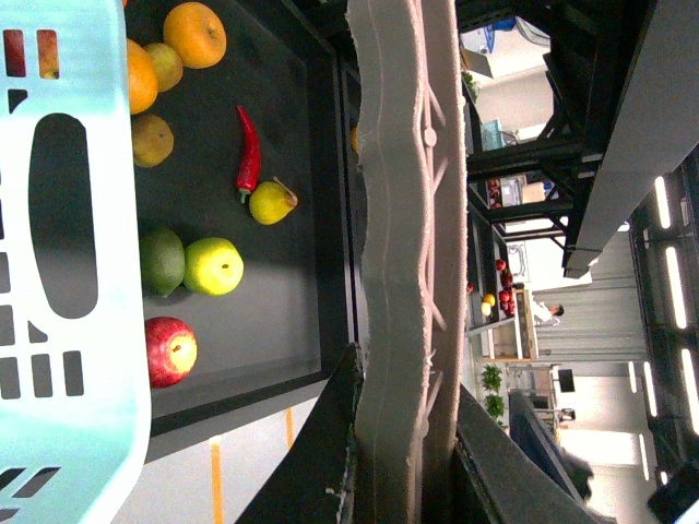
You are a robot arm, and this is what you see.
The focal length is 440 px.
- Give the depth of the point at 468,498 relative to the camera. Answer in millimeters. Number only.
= 65
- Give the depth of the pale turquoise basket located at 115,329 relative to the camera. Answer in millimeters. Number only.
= 237
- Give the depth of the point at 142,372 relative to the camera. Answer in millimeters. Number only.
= 243
